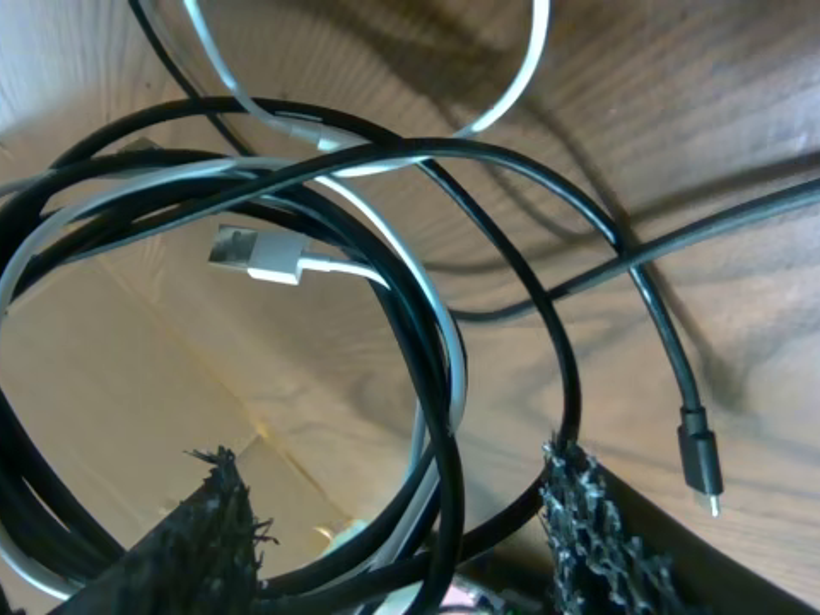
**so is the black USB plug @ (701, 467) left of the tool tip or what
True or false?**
false

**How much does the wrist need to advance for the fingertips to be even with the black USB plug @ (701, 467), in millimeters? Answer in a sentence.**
The black USB plug @ (701, 467) lies ahead of the gripper tips, along the gripper axis, by 64 mm.

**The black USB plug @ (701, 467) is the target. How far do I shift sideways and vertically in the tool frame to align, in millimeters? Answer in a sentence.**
The sideways and vertical offset from the gripper's axis to the black USB plug @ (701, 467) is 100 mm to the right and 46 mm down.

